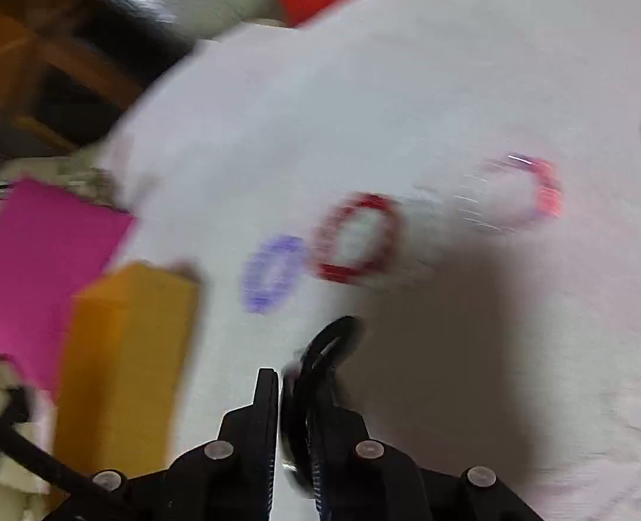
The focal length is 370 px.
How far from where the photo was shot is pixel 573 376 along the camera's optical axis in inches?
4.75

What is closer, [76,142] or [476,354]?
[476,354]

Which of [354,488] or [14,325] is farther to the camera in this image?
[14,325]

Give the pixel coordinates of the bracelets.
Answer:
(356, 237)

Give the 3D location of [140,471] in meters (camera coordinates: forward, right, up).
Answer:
(0.221, -0.136, -0.162)

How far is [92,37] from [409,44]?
2.919 feet

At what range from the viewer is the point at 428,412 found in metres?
0.153

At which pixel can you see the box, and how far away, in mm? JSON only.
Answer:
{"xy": [125, 359], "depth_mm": 240}

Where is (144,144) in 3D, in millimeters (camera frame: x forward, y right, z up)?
(598, -321, 222)

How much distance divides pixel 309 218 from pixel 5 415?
26.5 cm

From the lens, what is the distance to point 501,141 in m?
0.193

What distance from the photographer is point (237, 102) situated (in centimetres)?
50.5

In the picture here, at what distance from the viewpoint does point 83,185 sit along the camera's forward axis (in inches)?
24.24

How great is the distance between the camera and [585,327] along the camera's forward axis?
126mm

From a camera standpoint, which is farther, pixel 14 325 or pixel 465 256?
pixel 14 325

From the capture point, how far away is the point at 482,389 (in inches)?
5.65

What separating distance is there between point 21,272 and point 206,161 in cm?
42.7

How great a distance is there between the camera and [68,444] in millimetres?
317

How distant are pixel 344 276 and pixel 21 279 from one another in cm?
63.1
